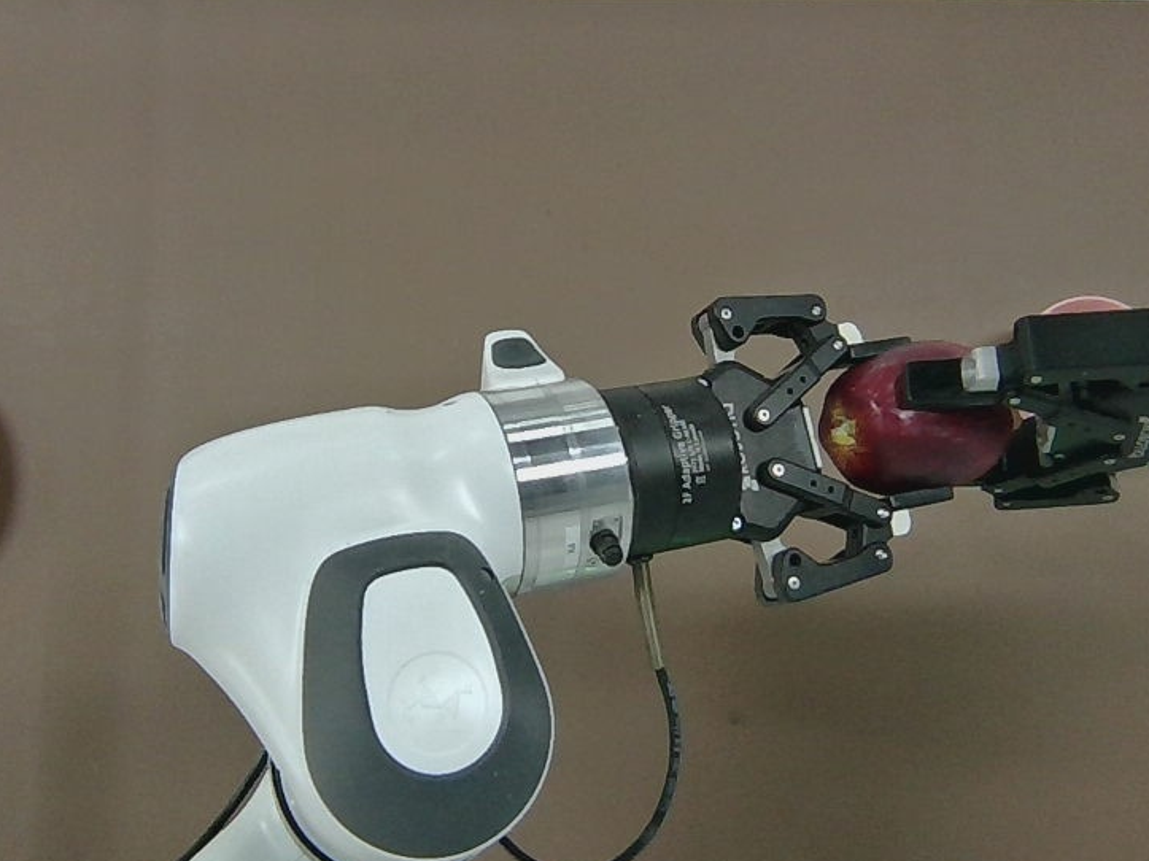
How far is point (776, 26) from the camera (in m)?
0.929
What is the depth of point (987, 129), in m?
0.922
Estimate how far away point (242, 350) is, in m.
0.888
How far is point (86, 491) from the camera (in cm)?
86.0
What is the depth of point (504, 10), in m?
0.929
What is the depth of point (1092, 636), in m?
0.859
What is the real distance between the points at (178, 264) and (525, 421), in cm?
55.9
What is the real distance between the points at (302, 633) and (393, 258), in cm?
55.3
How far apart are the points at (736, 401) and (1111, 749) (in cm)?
56.7
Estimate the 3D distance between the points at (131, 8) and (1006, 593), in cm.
86.9
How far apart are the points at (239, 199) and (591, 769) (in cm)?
54.0
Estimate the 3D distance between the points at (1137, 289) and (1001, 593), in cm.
27.8
